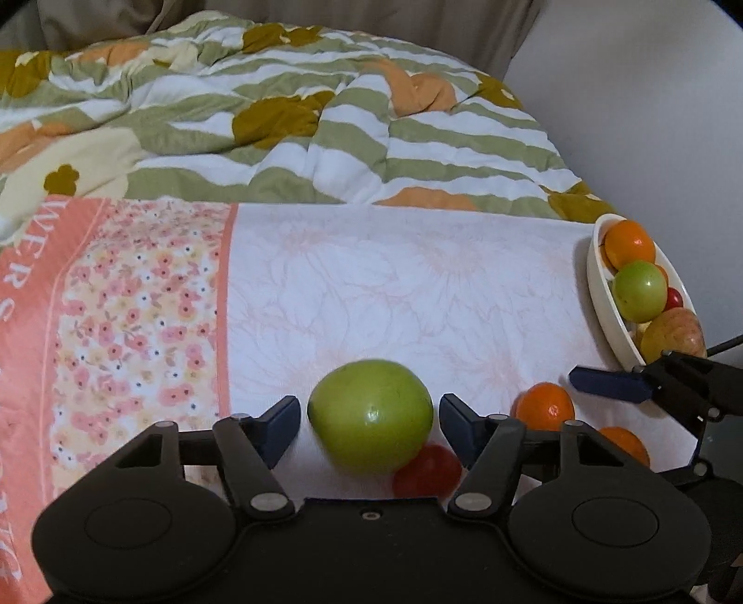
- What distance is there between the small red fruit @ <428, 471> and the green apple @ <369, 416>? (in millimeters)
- 47mm
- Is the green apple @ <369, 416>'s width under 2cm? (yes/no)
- no
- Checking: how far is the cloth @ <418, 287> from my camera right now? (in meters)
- 0.209m
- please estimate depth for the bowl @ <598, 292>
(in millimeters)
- 228mm
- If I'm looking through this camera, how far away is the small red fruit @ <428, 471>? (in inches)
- 5.6in
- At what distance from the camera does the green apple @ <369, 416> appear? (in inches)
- 4.8in
